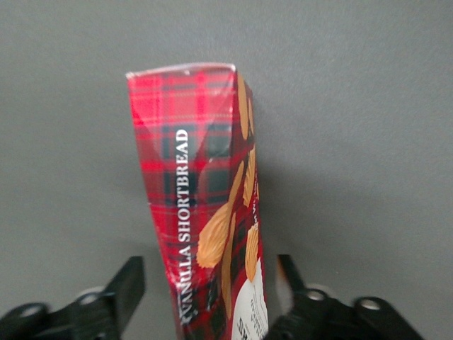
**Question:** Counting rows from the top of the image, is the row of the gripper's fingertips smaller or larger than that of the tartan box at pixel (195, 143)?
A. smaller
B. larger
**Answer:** B

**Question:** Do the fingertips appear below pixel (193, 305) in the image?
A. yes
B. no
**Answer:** B

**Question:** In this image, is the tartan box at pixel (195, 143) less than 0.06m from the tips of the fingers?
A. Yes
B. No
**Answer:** B

